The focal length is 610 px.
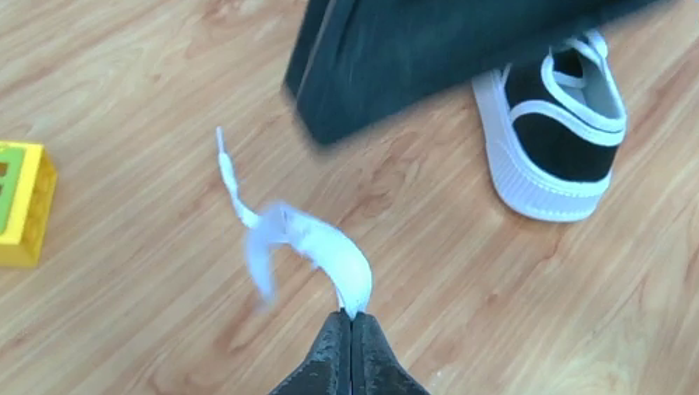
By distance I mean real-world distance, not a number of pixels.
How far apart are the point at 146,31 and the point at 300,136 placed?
0.139 m

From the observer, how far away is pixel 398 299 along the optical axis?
0.375 meters

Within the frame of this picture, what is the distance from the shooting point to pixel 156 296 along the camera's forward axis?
35.0 cm

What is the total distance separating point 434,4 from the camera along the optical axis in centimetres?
13.0

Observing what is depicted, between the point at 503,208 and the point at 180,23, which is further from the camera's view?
the point at 180,23

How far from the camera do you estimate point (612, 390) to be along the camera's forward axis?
36.7 cm

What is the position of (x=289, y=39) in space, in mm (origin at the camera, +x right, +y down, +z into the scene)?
(-45, -118, 473)

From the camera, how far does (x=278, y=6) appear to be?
1.607ft

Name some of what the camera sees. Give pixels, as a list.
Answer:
- white lace (303, 238)

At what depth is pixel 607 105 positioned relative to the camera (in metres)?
0.383

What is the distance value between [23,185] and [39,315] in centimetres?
7.3

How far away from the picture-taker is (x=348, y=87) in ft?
0.433

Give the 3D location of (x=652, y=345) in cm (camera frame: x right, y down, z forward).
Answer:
(20.0, 9.8, 38.8)

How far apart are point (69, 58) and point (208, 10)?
0.352ft

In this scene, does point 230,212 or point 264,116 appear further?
point 264,116

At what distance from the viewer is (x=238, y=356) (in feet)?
1.112

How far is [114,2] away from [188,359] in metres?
0.279
